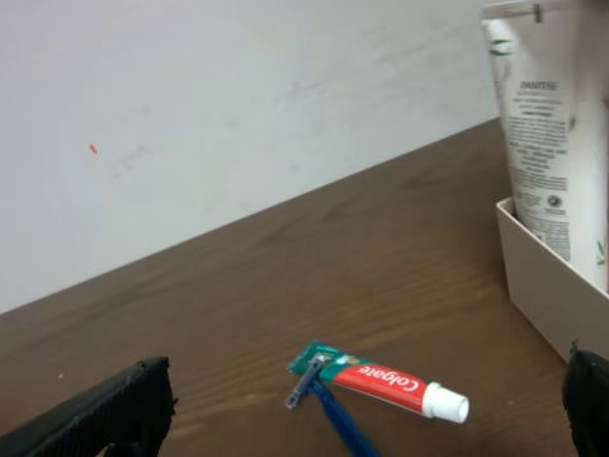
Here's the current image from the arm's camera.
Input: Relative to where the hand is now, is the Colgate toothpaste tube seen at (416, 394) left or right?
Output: right
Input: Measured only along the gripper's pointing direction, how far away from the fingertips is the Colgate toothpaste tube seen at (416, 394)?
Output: 4.6 inches
